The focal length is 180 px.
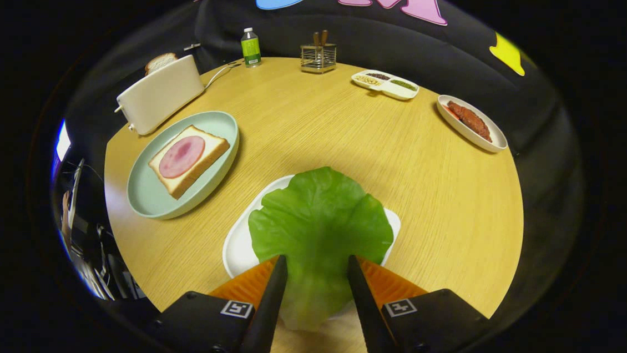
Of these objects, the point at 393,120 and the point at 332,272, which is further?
the point at 393,120

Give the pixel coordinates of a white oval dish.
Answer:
[473,123]

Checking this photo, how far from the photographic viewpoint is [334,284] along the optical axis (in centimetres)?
11.9

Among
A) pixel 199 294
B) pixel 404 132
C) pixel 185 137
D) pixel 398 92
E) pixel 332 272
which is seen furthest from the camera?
pixel 398 92

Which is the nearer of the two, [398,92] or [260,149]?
[260,149]

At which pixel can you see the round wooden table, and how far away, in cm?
[448, 204], 17.5 cm

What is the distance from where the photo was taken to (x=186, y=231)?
16.2 cm

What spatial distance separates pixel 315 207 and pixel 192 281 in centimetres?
16.1

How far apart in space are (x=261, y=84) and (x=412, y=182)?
43.2 cm

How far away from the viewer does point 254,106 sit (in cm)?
32.3

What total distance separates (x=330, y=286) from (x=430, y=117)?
0.37m

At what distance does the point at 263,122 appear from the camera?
0.927 ft

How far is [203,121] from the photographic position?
0.26 m

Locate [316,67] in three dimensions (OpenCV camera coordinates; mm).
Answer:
(5, -330, 399)

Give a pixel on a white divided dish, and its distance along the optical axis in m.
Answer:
(386, 84), 0.347 m

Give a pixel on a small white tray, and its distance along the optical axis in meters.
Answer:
(240, 243), 0.151 meters

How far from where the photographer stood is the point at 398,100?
330 mm

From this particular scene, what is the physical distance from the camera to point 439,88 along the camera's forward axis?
16.37 inches

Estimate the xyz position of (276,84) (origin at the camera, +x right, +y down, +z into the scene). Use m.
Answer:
(-0.094, -0.262, 0.390)

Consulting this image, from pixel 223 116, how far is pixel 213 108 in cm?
14.3

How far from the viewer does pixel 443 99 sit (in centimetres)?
31.6
